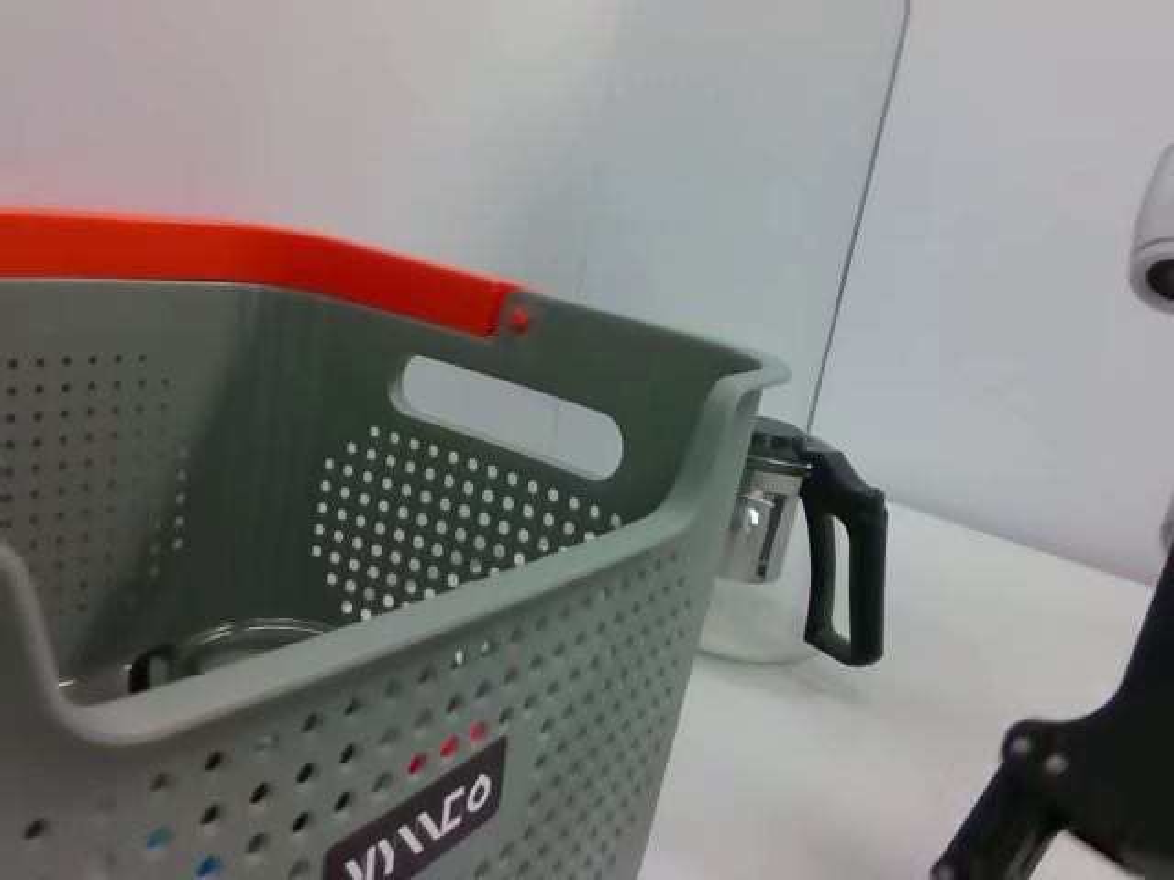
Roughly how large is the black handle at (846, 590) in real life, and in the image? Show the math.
Actual span: about 10.9 cm
Edge pixels: (841, 454), (849, 665)
Apparent span = sqrt((849 - 841)^2 + (665 - 454)^2) = 211 px
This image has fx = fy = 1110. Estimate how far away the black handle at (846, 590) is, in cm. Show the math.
Distance from the camera = focal length * actual span / apparent span = 1110 * 10.9 / 211 = 57.3 cm
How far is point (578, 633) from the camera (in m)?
0.281
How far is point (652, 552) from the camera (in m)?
0.291
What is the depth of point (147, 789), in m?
0.176
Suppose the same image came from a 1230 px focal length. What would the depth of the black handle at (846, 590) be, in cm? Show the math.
Distance from the camera = focal length * actual span / apparent span = 1230 * 10.9 / 211 = 63.5 cm
